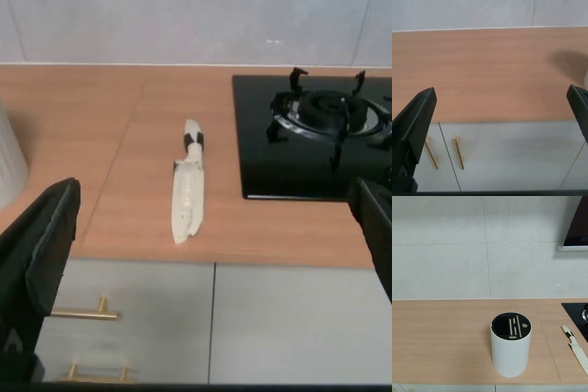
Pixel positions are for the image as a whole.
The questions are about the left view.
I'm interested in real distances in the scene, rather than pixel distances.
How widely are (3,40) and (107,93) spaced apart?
39.9 centimetres

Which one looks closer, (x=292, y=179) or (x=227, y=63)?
(x=292, y=179)

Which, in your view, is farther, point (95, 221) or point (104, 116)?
point (104, 116)

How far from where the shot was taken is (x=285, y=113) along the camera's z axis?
0.612 m

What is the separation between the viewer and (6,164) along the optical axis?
0.452m

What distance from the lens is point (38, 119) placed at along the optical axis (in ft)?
1.973

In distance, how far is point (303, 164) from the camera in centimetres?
51.2

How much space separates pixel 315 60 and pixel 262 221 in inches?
23.34

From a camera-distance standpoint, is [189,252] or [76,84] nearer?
[189,252]

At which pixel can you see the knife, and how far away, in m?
(188, 196), 0.443 m

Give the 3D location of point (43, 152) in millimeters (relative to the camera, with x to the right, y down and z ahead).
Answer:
(-232, -67, 533)

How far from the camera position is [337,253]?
15.86 inches

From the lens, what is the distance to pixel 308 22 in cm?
80.4

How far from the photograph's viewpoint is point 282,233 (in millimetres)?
424

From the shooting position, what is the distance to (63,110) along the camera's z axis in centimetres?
62.3

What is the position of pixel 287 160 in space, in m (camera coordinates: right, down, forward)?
(0.133, -0.052, 0.519)

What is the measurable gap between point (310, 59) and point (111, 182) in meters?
0.627

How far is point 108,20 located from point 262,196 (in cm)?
60.5
